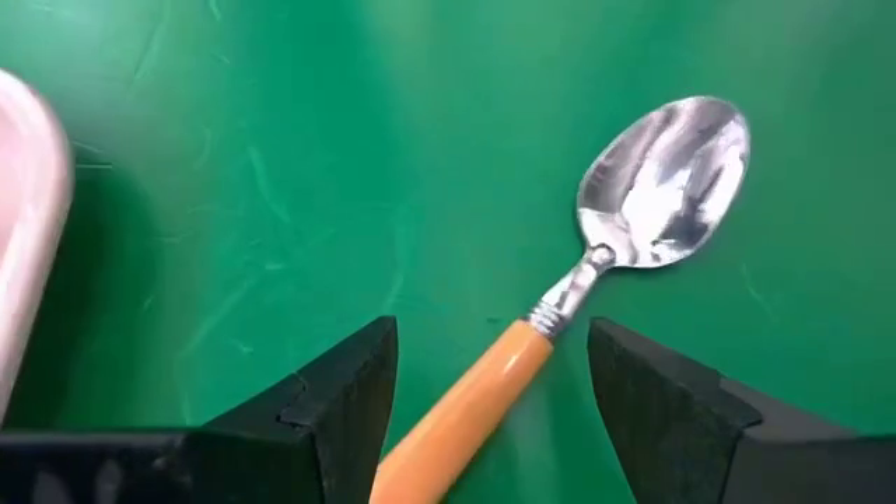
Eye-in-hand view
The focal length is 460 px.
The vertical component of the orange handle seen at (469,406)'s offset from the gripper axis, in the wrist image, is 1.9 centimetres down.
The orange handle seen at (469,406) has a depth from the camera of 11.4 centimetres.
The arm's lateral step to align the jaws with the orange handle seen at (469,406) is 0.6 centimetres left.
